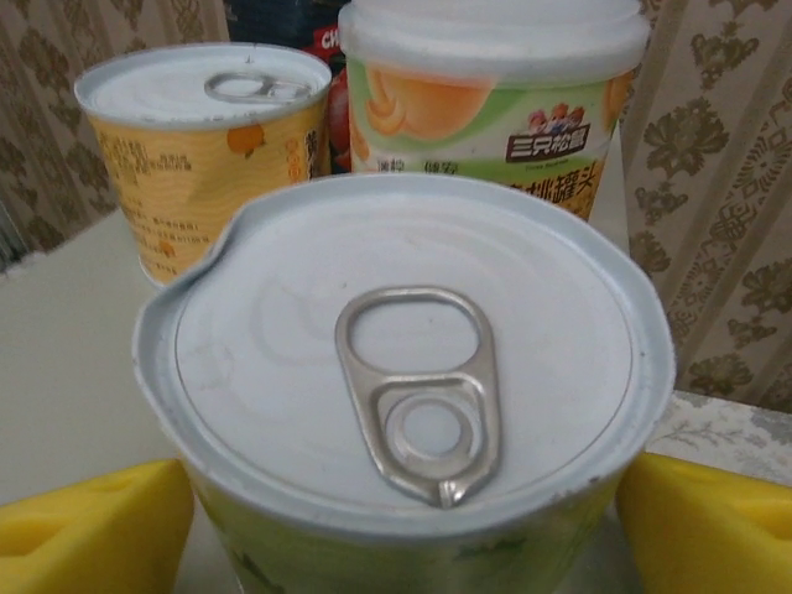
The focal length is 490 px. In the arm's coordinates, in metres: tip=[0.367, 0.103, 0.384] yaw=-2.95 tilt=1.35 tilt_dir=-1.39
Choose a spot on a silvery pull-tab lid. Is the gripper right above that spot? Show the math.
Silvery pull-tab lid: pixel (408, 370)
Going straight down, the gripper lands at: (405, 480)
Gap right in the image ≈ 0.000 m
Gap up in the image ≈ -0.010 m (measured in the arm's xy plane; from this camera angle, the point appears above the landing spot)
Image right, in the arm's axes = (cos(yaw), sin(yaw)) = (cos(-2.95), sin(-2.95)) = (-0.982, -0.190)
Image up, in the arm's axes = (-sin(yaw), cos(yaw)) = (0.190, -0.982)
Move = gap right × image right + gap up × image up = 0.000 × (-0.982, -0.190) + (-0.010) × (0.190, -0.982) = (-0.002, 0.010) m
Goal = tip + move = (0.367, 0.103) + (-0.002, 0.010) = (0.365, 0.113) m
Length of the move = √((-0.002)² + 0.010²) = 0.010 m
Lined up (within 0.02 m)? 0.010 < 0.02, so yes
